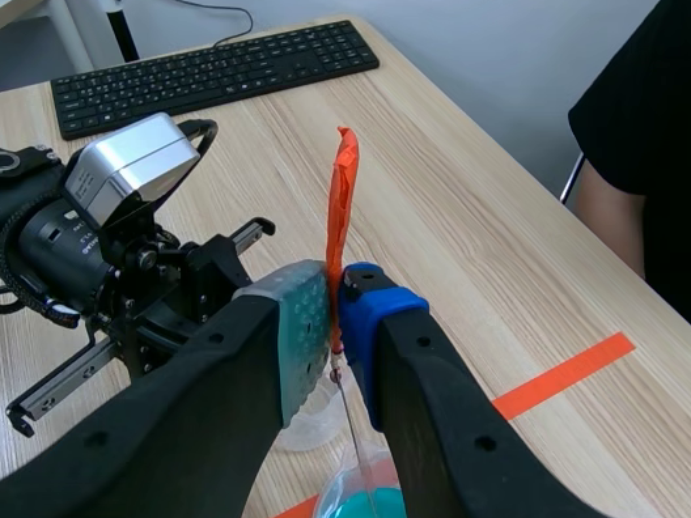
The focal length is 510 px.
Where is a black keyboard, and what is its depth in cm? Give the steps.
Pixel: (96, 102)
Edges: (57, 110), (365, 43)
Apparent size = sqrt((365 - 57)^2 + (110 - 43)^2) = 315 px
True size ≈ 41.6 cm
Depth = focal length * true size / apparent size = 510 * 41.6 / 315 = 67.4 cm
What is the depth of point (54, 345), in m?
0.443
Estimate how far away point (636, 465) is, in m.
0.391
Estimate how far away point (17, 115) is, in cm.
64.2
